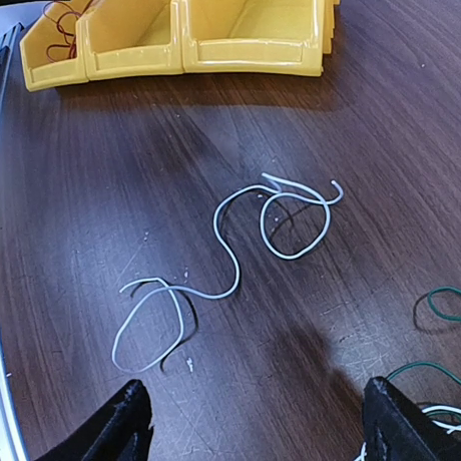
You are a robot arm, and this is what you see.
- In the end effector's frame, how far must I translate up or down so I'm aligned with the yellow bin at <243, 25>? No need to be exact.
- up 0.15 m
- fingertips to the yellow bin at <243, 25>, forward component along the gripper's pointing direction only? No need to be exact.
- 0.32 m
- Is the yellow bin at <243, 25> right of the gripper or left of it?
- left
